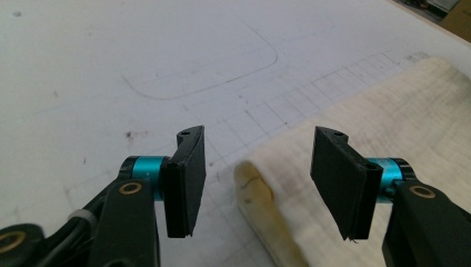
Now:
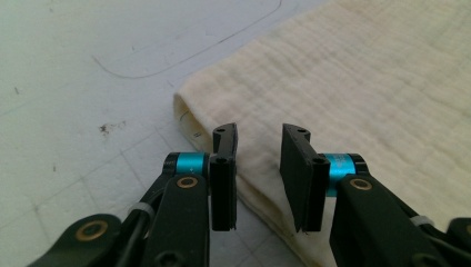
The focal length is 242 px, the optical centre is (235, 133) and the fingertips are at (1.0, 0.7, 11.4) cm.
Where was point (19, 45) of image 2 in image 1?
[60, 57]
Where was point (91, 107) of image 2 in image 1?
[119, 116]
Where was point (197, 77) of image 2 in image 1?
[208, 105]
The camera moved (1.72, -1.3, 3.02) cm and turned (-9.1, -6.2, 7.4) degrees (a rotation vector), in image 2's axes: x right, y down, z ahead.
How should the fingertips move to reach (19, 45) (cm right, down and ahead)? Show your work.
Same point in image 1: (60, 57)
Lens distortion: small
Without the rotation = (60, 57) rotated by (9.1, 6.2, -7.4) degrees = (79, 41)
Shift in x = 79 - 19 = 60 px
Pixels from centre = 79 - 235 = -156 px
Depth = (focal length * move right - pixels from centre * move ahead) / shift = (242 * 1.72 - (-156) * 3.02) / 60 = (416.24 - (-471.12)) / 60 = 887.36 / 60 = 14.8 cm
Right of the camera ≈ -13.4 cm
Down from the camera ≈ -5.5 cm
Offset = (right, down, depth) - fingertips = (-13.4, -5.5, 14.8) - (1.0, 0.7, 11.4) = (-14.4, -6.2, 3.4) cm
Would the fingertips close on that exact spot? no
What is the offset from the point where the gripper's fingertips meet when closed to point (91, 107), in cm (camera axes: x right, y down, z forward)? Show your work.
Same point in image 1: (119, 116)
Lens distortion: small
Without the rotation = (119, 116) rotated by (9.1, 6.2, -7.4) degrees = (144, 92)
Shift in x = 144 - 91 = 53 px
Pixels from centre = 144 - 235 = -91 px
Depth = (focal length * move right - pixels from centre * move ahead) / shift = (242 * 1.72 - (-91) * 3.02) / 53 = (416.24 - (-274.82)) / 53 = 691.06 / 53 = 13.0 cm
Right of the camera = (x - centre x) * depth / focal length = (91 - 235) * 13.0 / 242 = -7.7 cm
Down from the camera = (y - centre y) * depth / focal length = (107 - 133) * 13.0 / 242 = -1.4 cm
Offset = (right, down, depth) - fingertips = (-7.7, -1.4, 13.0) - (1.0, 0.7, 11.4) = (-8.7, -2.1, 1.6) cm
Would the fingertips close on that exact spot? no
